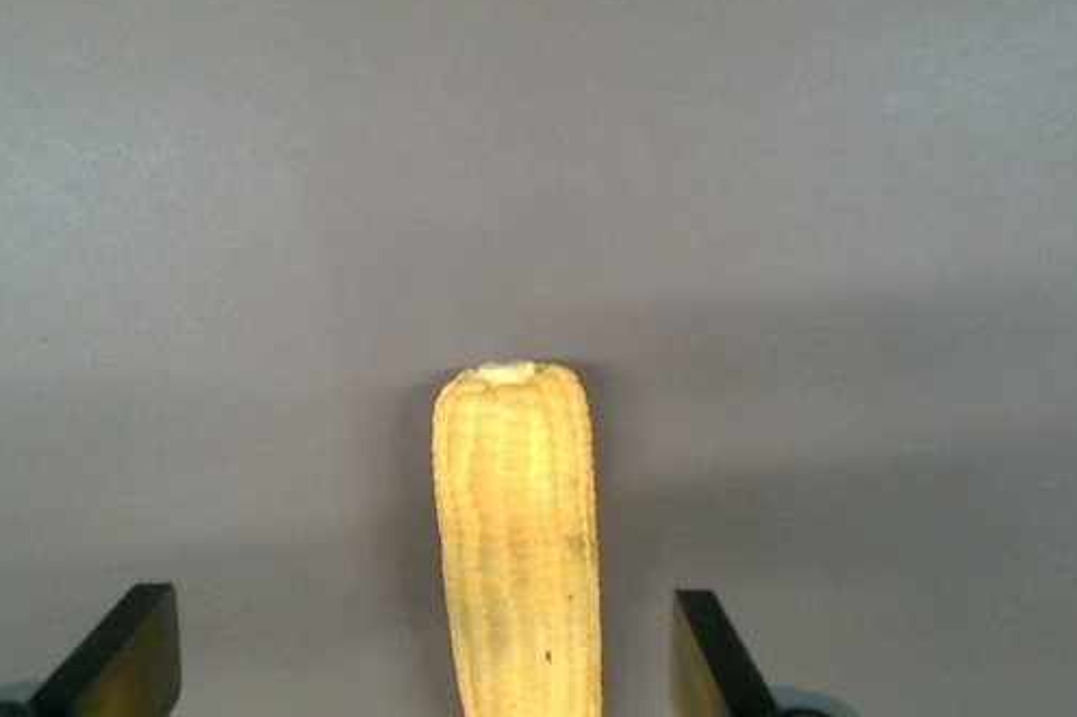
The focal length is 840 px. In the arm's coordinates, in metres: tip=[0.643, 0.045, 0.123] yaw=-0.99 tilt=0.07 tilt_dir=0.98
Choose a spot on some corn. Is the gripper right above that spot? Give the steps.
Corn: at (513, 431)
Going straight down, the gripper lands at: (455, 493)
Error right in the picture ≈ 0.017 m
Error up in the picture ≈ 0.019 m
Picture right, in the arm's axes = (cos(yaw), sin(yaw)) = (cos(-0.99), sin(-0.99)) = (0.549, -0.836)
Picture up, in the arm's axes = (-sin(yaw), cos(yaw)) = (0.836, 0.549)
Move = error right * picture right + error up * picture up = 0.017 * (0.549, -0.836) + 0.019 * (0.836, 0.549) = (0.025, -0.004) m
Goal = tip + move = (0.643, 0.045) + (0.025, -0.004) = (0.668, 0.041) m
Length of the move = sqrt(0.025^2 + (-0.004)^2) = 0.025 m
Lined up (within 0.02 m)? 0.025 >= 0.02, so no
